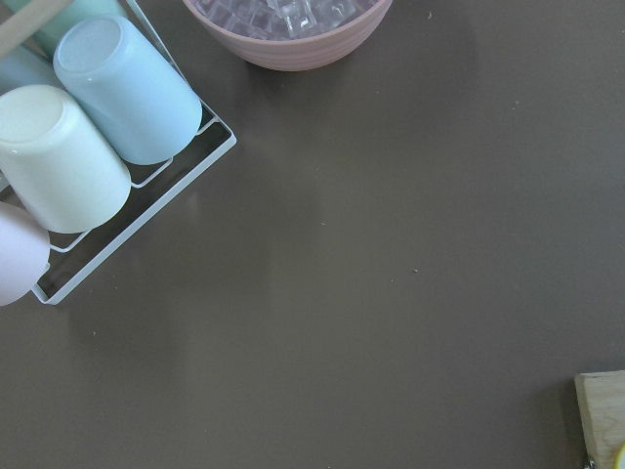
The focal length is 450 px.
Of the spot at pixel (195, 171) and the spot at pixel (44, 113), nearest the camera position is the spot at pixel (44, 113).
As far as I can tell, the spot at pixel (421, 92) is 47.5 cm from the camera.
The photo places the spot at pixel (324, 169) at a depth of 46.8 cm.
In camera coordinates, the spot at pixel (601, 237) has a depth of 42.1 cm.
